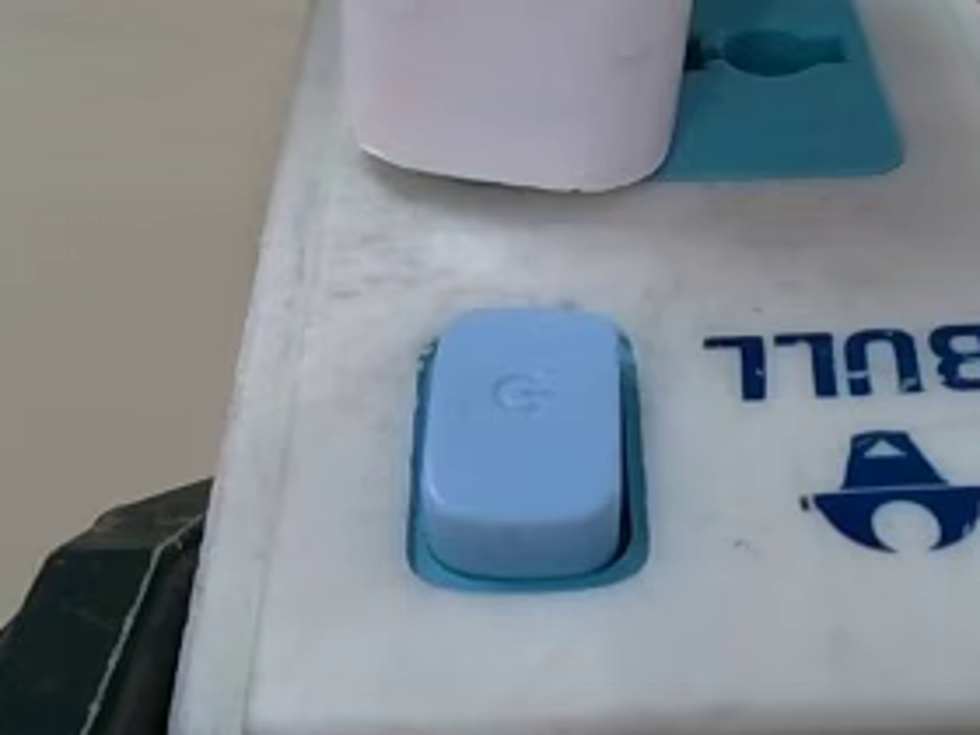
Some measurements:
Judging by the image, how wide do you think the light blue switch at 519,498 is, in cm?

1.1 centimetres.

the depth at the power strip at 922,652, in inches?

2.7 inches.

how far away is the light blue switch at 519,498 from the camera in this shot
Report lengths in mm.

71 millimetres.

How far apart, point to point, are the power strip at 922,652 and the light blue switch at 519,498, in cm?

2.1 centimetres.

